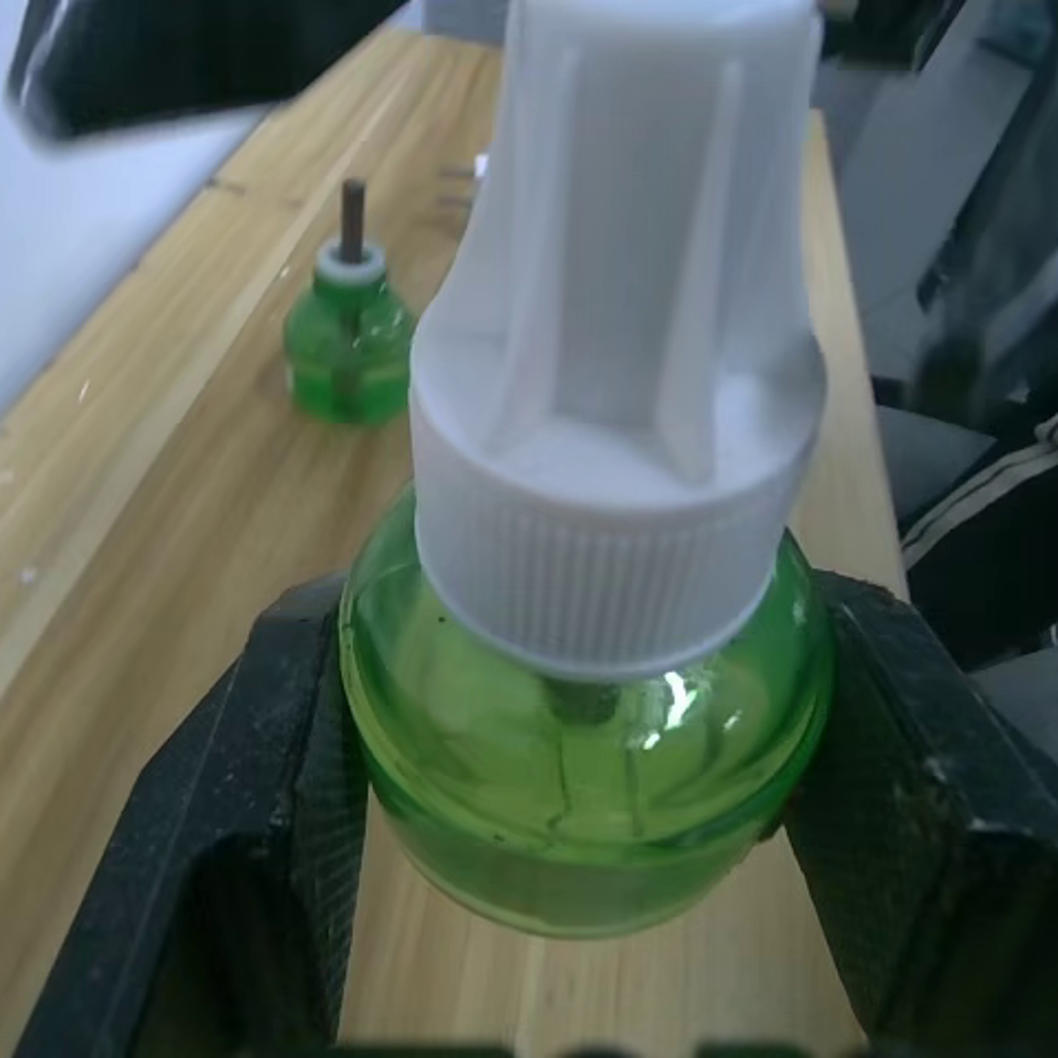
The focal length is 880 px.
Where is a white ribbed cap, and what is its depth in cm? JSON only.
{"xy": [616, 402], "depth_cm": 5.4}
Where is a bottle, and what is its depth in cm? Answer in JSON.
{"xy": [587, 649], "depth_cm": 6.0}
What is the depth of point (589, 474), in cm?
5.4
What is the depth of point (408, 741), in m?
0.068
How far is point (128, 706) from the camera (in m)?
0.220
